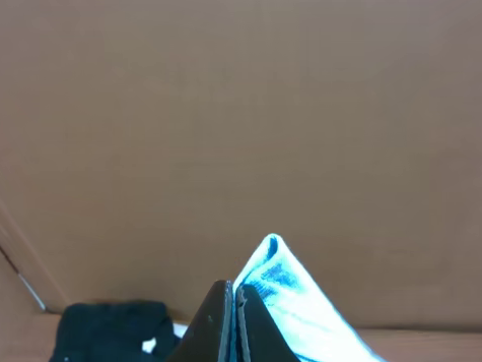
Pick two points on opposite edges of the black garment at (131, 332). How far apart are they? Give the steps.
Actual size ≈ 21.7 cm
Opposite edges: (57, 332), (173, 332)
Size in the image = 173 - 57 = 116 px
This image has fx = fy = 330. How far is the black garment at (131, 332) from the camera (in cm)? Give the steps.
Depth = focal length · actual size / size in the image = 330 · 21.7 / 116 = 61.7 cm
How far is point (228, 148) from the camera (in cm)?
48.3
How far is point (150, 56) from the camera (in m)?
0.406
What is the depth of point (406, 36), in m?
0.382
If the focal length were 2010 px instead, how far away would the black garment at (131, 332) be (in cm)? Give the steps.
Depth = focal length · actual size / size in the image = 2010 · 21.7 / 116 = 376.0 cm
